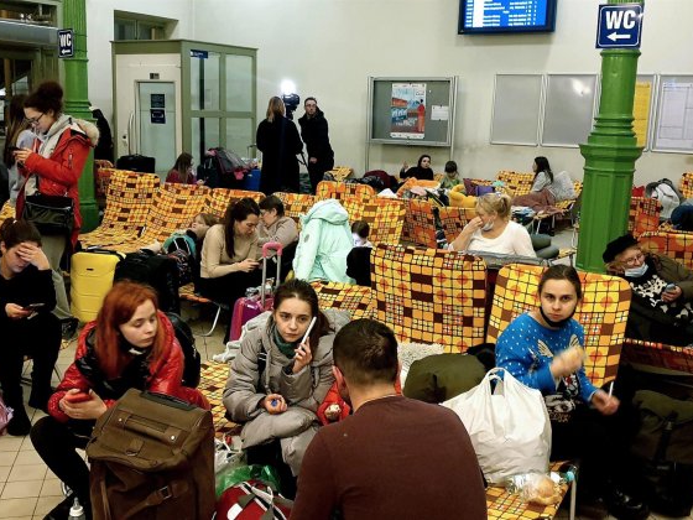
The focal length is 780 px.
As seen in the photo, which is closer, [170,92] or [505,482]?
[505,482]

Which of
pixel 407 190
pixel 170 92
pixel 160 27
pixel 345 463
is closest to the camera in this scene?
pixel 345 463

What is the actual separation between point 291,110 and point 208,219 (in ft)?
22.1

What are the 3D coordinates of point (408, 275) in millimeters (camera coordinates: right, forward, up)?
(349, 4331, -86)

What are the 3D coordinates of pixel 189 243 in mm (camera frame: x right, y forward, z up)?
(-1249, 6228, 133)

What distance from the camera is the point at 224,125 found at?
1264 centimetres

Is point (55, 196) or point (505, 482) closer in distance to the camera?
point (505, 482)

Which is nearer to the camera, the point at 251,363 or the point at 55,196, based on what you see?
the point at 251,363

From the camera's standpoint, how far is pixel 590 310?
12.4ft

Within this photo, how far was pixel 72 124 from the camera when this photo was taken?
217 inches

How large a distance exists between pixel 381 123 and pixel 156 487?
10900mm

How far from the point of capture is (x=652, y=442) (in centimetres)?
332

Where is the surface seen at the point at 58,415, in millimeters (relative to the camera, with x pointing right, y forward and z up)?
(-1121, 3050, -605)

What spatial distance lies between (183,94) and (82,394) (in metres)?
9.26

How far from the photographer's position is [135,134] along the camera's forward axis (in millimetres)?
12344

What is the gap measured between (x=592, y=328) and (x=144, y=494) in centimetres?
227

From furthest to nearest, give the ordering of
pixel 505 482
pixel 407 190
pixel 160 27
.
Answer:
1. pixel 160 27
2. pixel 407 190
3. pixel 505 482

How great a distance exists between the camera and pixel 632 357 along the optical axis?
4.18 meters

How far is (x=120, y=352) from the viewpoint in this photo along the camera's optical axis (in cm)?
301

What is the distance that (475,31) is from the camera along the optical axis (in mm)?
11829

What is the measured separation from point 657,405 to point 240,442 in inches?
72.1

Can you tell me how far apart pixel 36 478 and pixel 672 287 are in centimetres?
367

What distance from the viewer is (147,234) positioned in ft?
24.5
